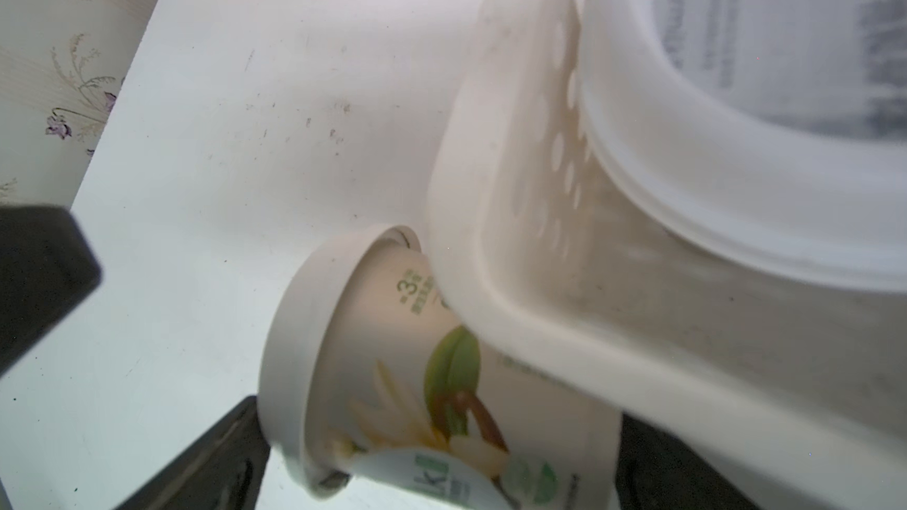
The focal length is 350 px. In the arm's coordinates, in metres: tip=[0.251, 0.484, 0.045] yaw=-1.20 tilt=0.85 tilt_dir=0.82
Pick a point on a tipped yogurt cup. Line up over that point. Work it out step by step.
Tipped yogurt cup: pixel (415, 392)
Spot straight below the gripper: (433, 416)
Gap right in the picture ~ 0.008 m, after correcting for the viewing angle (in raw pixels, the point is left of the landing spot)
Gap up in the picture ~ 0.009 m
Picture right, in the arm's axes = (cos(yaw), sin(yaw)) = (cos(-1.20), sin(-1.20)) = (0.362, -0.932)
Picture up, in the arm's axes = (-sin(yaw), cos(yaw)) = (0.932, 0.362)
Move = gap right * picture right + gap up * picture up = 0.008 * (0.362, -0.932) + 0.009 * (0.932, 0.362) = (0.011, -0.004) m
New position = tip + move = (0.251, 0.484) + (0.011, -0.004) = (0.262, 0.480) m
Length of the move = sqrt(0.011**2 + (-0.004)**2) = 0.012 m
Lined up to begin with (within 0.02 m)? 0.012 < 0.02, so yes
